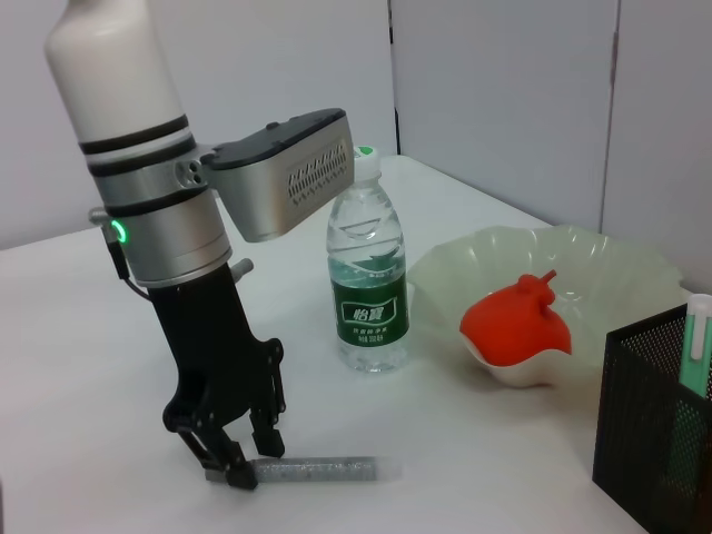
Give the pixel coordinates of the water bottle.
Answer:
[368, 273]

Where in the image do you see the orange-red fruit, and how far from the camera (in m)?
[517,322], 0.488 m

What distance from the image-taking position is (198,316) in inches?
14.85

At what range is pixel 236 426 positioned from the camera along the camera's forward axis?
0.500m

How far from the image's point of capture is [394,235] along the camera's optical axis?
49.6 cm

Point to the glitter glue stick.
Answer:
[316,470]

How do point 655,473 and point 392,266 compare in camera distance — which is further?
point 392,266

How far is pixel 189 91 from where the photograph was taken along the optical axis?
34.00 inches

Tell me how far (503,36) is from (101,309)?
51.7 cm

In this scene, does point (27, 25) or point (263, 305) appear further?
point (27, 25)

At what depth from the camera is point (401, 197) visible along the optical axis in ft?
2.857

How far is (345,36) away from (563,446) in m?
0.658

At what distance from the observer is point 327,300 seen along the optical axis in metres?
0.651

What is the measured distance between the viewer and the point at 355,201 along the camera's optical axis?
1.589 ft

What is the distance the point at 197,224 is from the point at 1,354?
35.6cm

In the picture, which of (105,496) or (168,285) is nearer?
(168,285)

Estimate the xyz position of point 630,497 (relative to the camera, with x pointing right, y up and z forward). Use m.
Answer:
(0.153, -0.132, 0.392)

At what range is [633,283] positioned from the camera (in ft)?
1.847

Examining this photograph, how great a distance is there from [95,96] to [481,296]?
381 mm

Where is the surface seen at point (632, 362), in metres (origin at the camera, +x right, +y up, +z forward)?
(0.141, -0.049, 0.357)

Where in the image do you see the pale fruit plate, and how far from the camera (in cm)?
[579, 277], 60.3 cm
